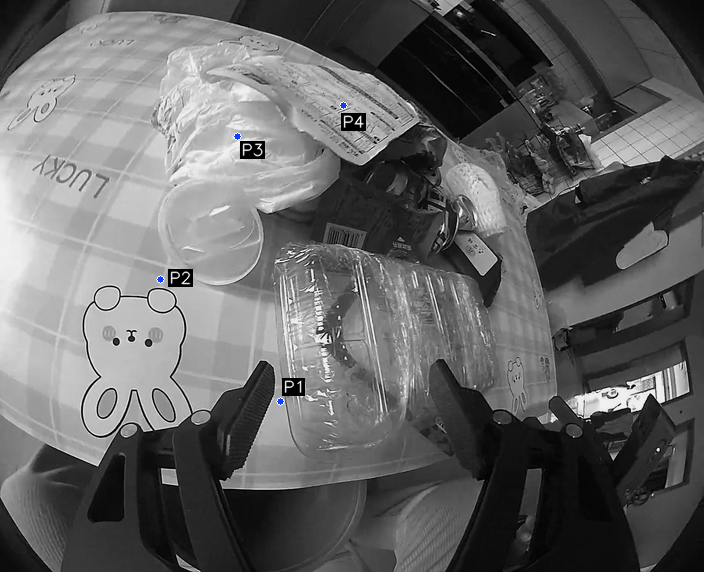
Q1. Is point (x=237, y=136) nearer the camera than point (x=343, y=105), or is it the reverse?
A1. Point (x=237, y=136)

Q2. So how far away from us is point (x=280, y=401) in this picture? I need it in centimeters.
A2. Approx. 16.0 cm

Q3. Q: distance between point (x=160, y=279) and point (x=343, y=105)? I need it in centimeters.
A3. Approx. 16.3 cm

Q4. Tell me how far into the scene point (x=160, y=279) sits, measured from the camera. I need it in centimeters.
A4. Approx. 13.9 cm

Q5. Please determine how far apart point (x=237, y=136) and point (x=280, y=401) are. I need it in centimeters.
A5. Approx. 16.0 cm

